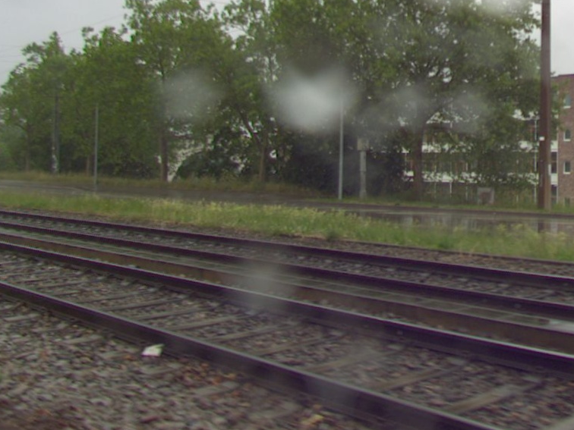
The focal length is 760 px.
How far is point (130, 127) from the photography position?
188 feet

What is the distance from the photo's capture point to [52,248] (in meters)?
13.8

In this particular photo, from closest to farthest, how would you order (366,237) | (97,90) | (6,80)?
(366,237) < (97,90) < (6,80)

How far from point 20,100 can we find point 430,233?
60.1 metres

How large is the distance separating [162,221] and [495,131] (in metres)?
22.5

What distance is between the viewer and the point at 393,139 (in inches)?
1660

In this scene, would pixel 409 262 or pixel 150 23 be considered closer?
pixel 409 262

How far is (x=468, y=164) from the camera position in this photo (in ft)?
144

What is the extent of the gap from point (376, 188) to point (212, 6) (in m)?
14.7

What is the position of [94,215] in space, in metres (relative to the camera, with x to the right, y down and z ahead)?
(-5.03, -0.05, 22.00)

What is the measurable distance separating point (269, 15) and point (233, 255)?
117ft

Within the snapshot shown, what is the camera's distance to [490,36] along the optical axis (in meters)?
32.7

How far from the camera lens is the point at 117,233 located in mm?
17373

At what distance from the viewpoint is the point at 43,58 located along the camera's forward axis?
66.3 m

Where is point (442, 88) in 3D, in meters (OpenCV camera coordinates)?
(8.39, -6.69, 40.34)

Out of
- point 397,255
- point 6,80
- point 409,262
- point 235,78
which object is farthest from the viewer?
point 6,80

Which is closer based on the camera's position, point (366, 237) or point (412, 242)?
point (412, 242)

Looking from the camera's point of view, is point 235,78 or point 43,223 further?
point 235,78

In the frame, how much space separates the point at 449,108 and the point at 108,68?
2874 centimetres

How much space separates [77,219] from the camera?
852 inches

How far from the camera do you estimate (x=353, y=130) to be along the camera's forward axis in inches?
1742

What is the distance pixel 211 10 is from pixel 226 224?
31887mm

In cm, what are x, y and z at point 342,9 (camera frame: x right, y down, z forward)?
(250, -925, 3477)
